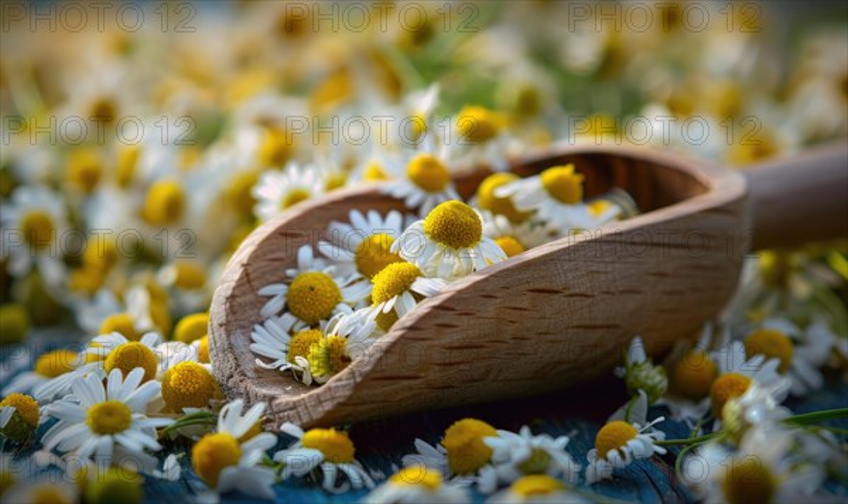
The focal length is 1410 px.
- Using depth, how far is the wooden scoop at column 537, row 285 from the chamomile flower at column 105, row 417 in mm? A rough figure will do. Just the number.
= 75
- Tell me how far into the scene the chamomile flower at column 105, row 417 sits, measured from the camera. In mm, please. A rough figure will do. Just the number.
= 229
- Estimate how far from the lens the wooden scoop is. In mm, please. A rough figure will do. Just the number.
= 236
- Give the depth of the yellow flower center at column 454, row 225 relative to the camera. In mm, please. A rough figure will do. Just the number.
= 242
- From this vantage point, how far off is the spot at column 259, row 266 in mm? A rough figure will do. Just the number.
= 248
